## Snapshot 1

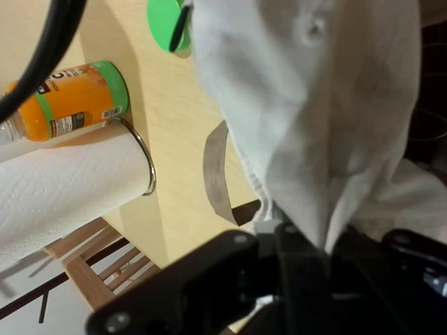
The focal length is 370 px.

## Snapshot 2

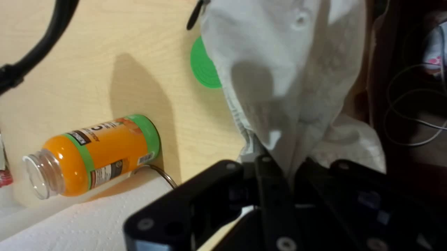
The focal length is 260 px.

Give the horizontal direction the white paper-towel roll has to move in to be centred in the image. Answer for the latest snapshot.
right
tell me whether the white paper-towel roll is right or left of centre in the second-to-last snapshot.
left
